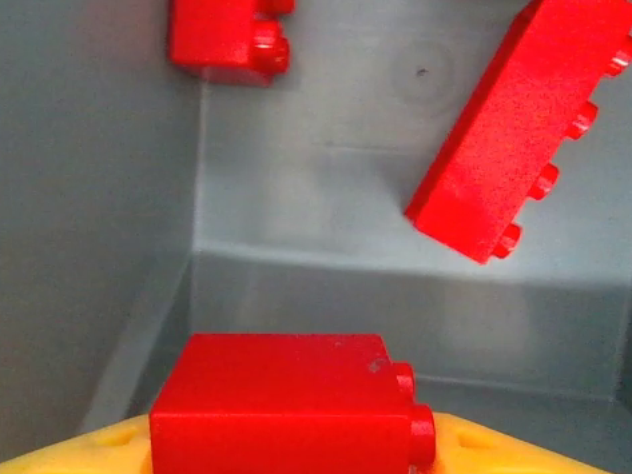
The depth of the red brick at pixel <286, 449> is 76 millimeters.
In this image, the depth of the spot at <516, 430> is roughly 144 millimeters.
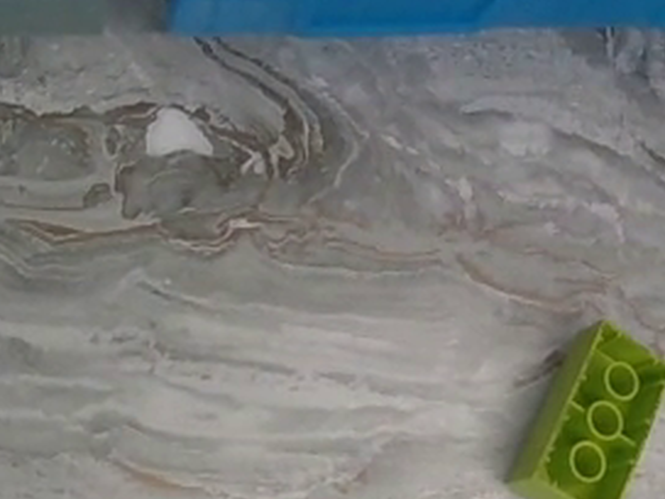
The depth of the lime green lego at pixel <592, 424> is 319 millimeters.
In this image, the depth of the spot at <629, 199> is roughly 373 millimeters.
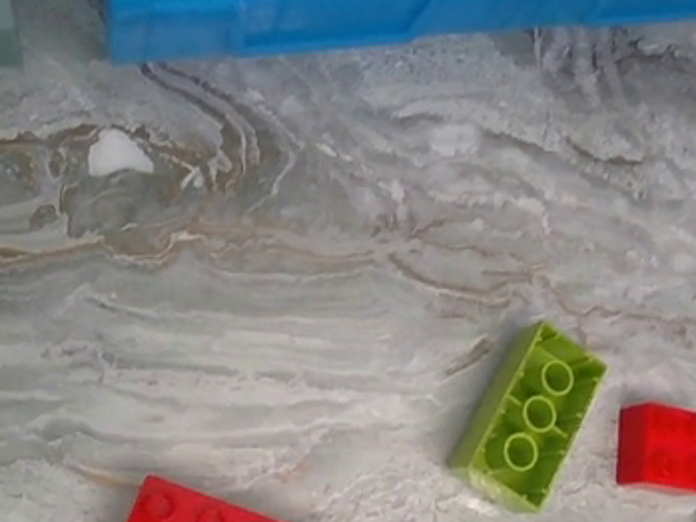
The depth of the spot at <318, 150> is 308 millimeters.
In this image, the depth of the green lego at pixel <529, 415> is roughly 283 millimeters.
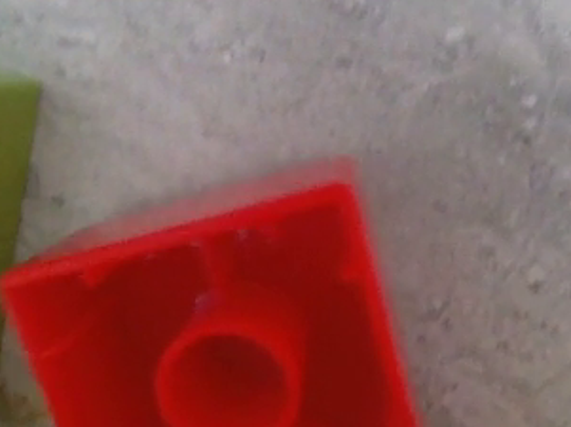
The depth of the spot at <515, 74> is 79 millimeters.
In this image, the depth of the spot at <475, 353> is roughly 86 millimeters.
